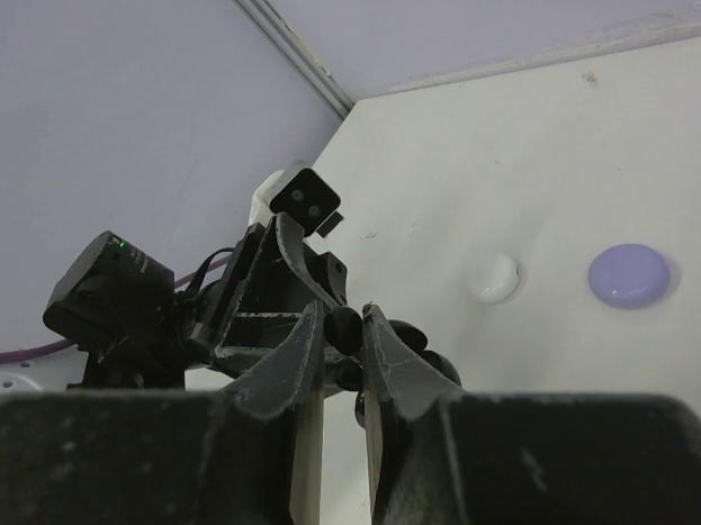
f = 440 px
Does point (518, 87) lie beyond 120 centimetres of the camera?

No.

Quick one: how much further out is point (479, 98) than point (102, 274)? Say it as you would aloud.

Thirty centimetres.

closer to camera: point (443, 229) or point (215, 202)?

Point (443, 229).

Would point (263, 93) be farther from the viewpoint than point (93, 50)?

Yes.

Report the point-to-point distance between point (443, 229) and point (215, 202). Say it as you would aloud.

Forty-four centimetres.

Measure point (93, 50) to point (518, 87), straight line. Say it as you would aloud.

Fifty-eight centimetres.

